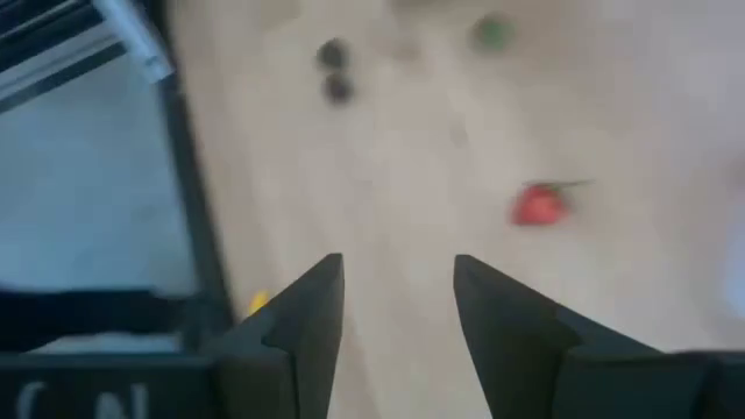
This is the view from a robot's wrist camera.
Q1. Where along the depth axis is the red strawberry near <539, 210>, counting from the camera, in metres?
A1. about 0.28 m

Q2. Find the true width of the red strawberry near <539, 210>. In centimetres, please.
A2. about 4 cm

